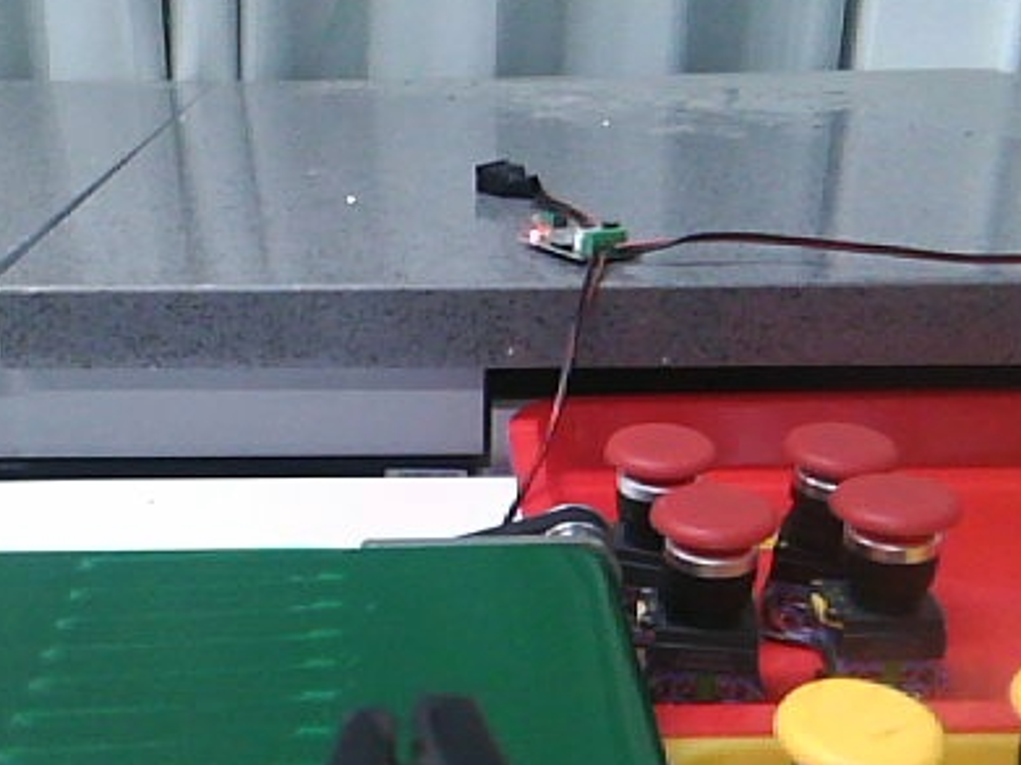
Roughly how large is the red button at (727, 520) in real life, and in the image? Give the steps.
True size: about 3.6 cm
Edge pixels: (653, 508), (775, 529)
Apparent size = sqrt((775 - 653)^2 + (529 - 508)^2) = 124 px
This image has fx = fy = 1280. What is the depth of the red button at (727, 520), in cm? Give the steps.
Distance = focal length * true size / apparent size = 1280 * 3.6 / 124 = 37.2 cm
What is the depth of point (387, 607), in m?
0.367
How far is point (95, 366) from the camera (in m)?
0.572
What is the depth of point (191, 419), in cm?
59.9
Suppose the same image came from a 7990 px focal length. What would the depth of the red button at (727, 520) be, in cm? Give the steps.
Distance = focal length * true size / apparent size = 7990 * 3.6 / 124 = 232.0 cm
